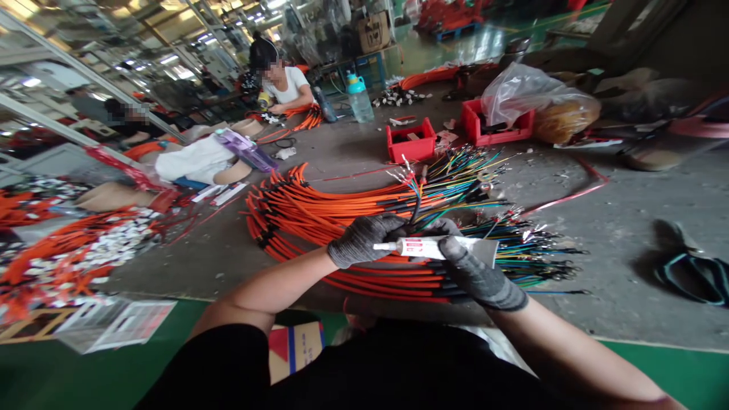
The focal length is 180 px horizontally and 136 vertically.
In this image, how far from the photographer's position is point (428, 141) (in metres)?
0.589

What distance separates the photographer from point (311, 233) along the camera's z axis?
1.722 feet

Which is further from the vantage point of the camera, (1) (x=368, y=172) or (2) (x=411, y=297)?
(1) (x=368, y=172)

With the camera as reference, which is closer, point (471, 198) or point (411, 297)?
point (411, 297)

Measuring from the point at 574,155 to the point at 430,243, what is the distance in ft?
2.218

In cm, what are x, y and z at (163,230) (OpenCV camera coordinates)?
(-91.2, 15.1, 82.0)

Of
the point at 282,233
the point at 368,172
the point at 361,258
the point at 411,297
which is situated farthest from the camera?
the point at 368,172

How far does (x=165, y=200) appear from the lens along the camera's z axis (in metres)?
0.964

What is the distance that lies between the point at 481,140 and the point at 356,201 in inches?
19.18

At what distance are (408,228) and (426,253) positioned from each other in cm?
7.0

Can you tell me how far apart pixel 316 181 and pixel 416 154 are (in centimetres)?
40.8

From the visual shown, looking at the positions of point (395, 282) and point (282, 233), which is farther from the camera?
point (282, 233)

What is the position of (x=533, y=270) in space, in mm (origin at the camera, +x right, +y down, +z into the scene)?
(332, 166, 346)

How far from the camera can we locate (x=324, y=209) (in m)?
0.554

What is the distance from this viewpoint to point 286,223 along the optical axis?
568 mm

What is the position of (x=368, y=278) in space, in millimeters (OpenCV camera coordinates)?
(16, 225, 418)

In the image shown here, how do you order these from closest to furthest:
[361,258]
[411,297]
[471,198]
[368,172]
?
[361,258]
[411,297]
[471,198]
[368,172]

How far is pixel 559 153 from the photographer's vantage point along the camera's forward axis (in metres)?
0.534

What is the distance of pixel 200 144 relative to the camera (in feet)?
2.567

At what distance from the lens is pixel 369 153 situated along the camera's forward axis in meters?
0.789

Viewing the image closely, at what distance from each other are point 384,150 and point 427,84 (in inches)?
40.52

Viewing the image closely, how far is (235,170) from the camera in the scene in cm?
88.5

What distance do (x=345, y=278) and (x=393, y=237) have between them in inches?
10.36
